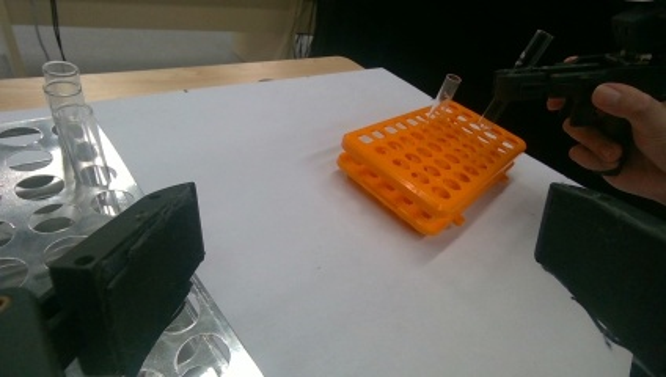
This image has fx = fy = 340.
How far off is the spot at pixel (203,340) from whoever took this picture?
Answer: Estimated at 132 mm.
How much further from the camera does the spot at pixel (407,157) appear to be than the metal rack at (49,179)?
Answer: 171 mm, approximately.
what depth is the spot at pixel (134,25) at
Answer: Close to 1361 mm.
How far away from the viewer does the spot at pixel (374,195) sit?
Answer: Looks like 330 mm.
